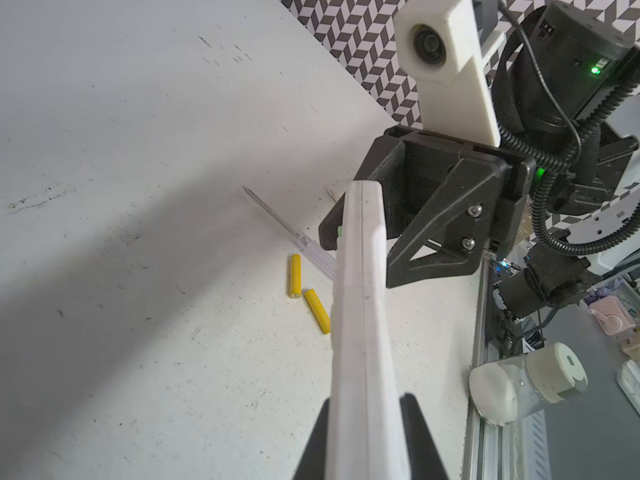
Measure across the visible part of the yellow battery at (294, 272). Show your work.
True size ≈ 4.2 cm
Edges: (294, 254), (294, 298)
Size in pixels = 298 - 254 = 44 px
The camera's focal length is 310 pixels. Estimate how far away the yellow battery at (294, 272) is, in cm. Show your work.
Distance from the camera = focal length · true size / size in pixels = 310 · 4.2 / 44 = 29.6 cm
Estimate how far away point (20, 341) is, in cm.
18.1
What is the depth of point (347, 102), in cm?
63.5
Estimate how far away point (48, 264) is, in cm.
20.7
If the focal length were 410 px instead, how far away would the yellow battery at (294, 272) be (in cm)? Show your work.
Distance from the camera = focal length · true size / size in pixels = 410 · 4.2 / 44 = 39.1 cm
